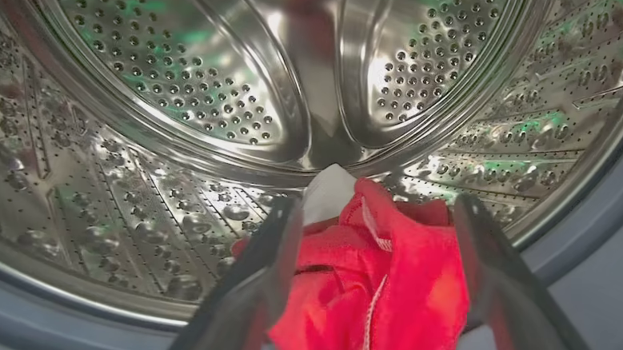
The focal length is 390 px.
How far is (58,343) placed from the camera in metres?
0.215

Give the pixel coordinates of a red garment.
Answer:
[378,313]

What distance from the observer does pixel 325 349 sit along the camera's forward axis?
0.549ft

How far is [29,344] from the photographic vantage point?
20.7 centimetres

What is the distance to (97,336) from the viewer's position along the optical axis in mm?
225
